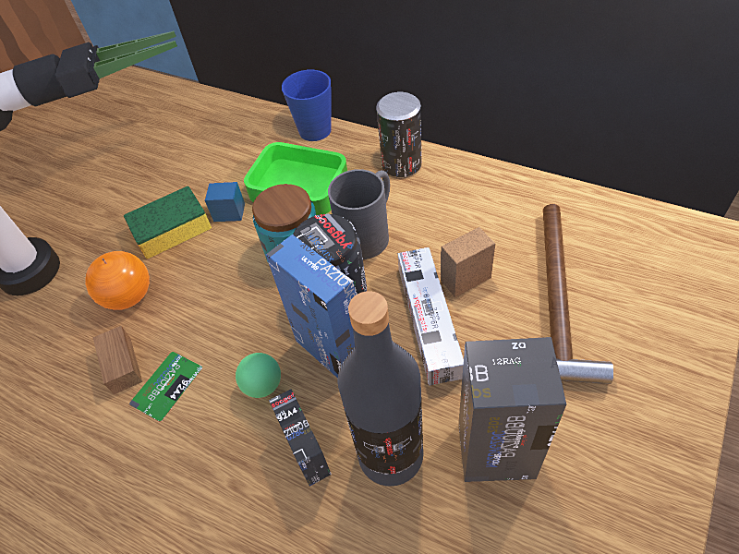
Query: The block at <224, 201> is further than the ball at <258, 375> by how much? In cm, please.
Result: approximately 19.3 centimeters
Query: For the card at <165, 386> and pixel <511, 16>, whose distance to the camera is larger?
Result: pixel <511, 16>
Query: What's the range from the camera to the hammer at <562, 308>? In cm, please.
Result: approximately 76.3 centimeters
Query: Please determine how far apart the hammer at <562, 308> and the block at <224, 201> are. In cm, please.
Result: approximately 51.0 centimeters
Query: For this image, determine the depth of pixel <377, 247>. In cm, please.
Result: approximately 86.2 centimeters
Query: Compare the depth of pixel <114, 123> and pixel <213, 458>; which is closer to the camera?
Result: pixel <213, 458>
